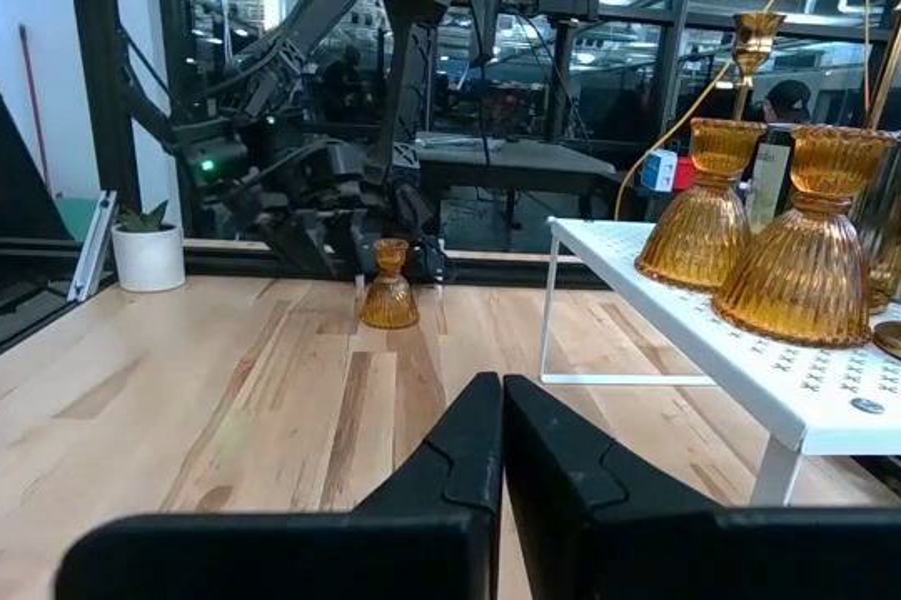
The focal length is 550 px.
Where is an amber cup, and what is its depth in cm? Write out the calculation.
Position in the image: (389, 309)
Opposite edges: (389, 239), (389, 327)
Apparent span = 327 − 239 = 88 px
Physical span ≈ 9.8 cm
Depth = focal length × physical span / apparent span = 550 × 9.8 / 88 = 61.2 cm
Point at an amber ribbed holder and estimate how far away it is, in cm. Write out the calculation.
Position in the image: (693, 249)
Opposite edges: (678, 285), (743, 122)
Apparent span = √((743 − 678)² + (285 − 122)²) = 175 px
Physical span ≈ 9.5 cm
Depth = focal length × physical span / apparent span = 550 × 9.5 / 175 = 29.9 cm
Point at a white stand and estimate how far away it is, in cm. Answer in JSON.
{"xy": [568, 377], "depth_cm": 51.7}
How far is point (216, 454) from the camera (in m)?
0.376
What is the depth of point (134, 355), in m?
0.503
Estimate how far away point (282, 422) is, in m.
0.419
